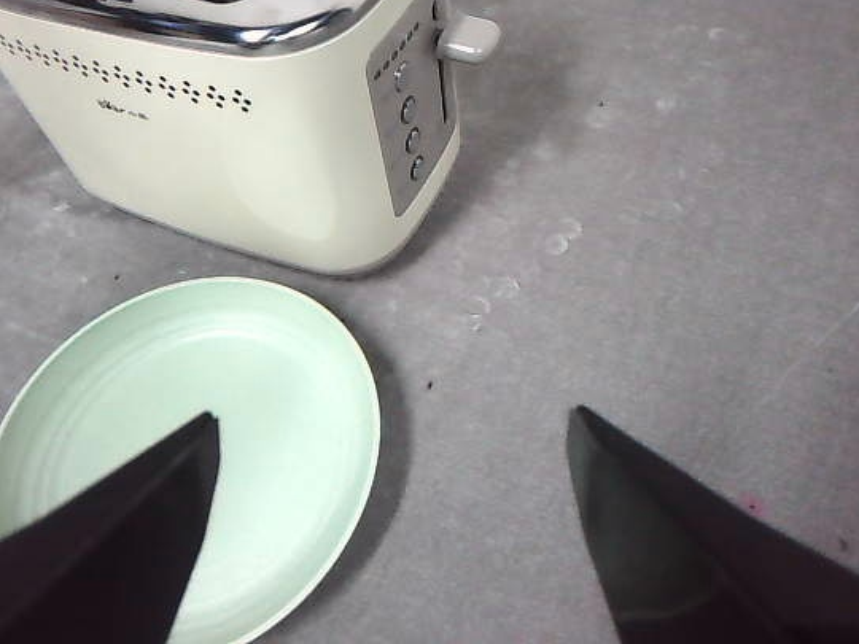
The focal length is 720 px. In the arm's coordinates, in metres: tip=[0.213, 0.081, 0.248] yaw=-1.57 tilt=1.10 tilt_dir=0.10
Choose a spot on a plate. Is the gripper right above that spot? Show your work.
Plate: at (261, 430)
Where the gripper would land: below the image
Offset right in the image ≈ -0.109 m
Offset up in the image ≈ 0.122 m
Image right, in the arm's axes = (cos(yaw), sin(yaw)) = (cos(-1.57), sin(-1.57)) = (0.001, -1.000)
Image up, in the arm's axes = (-sin(yaw), cos(yaw)) = (1.000, 0.001)
Move = offset right × image right + offset up × image up = -0.109 × (0.001, -1.000) + 0.122 × (1.000, 0.001) = (0.122, 0.109) m
Target = tip + move = (0.213, 0.081) + (0.122, 0.109) = (0.335, 0.190) m
Distance to move = √(0.122² + 0.109²) = 0.164 m
Lined up (within 0.02 m)? 0.164 ≥ 0.02, so no
